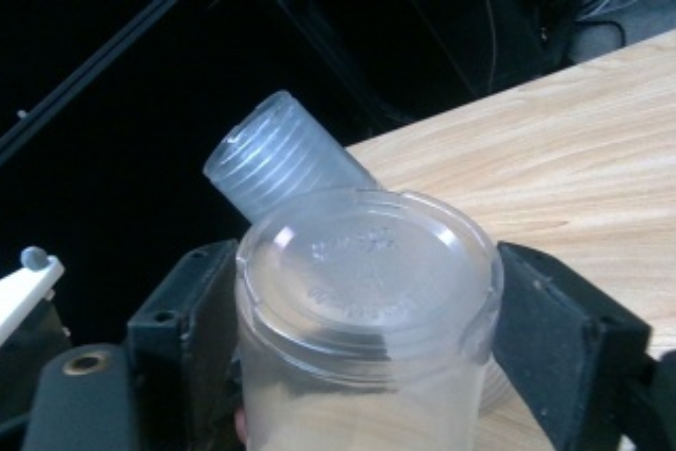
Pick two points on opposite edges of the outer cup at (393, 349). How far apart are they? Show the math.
Physical span ≈ 4.7 cm
Opposite edges: (241, 349), (489, 349)
Span in pixels = 489 - 241 = 248 px
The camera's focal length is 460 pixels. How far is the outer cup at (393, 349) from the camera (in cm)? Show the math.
Depth = focal length * physical span / span in pixels = 460 * 4.7 / 248 = 8.7 cm
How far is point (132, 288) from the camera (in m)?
1.25
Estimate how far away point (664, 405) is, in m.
0.06
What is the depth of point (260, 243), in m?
0.10
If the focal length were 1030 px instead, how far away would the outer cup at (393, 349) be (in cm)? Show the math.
Depth = focal length * physical span / span in pixels = 1030 * 4.7 / 248 = 19.5 cm
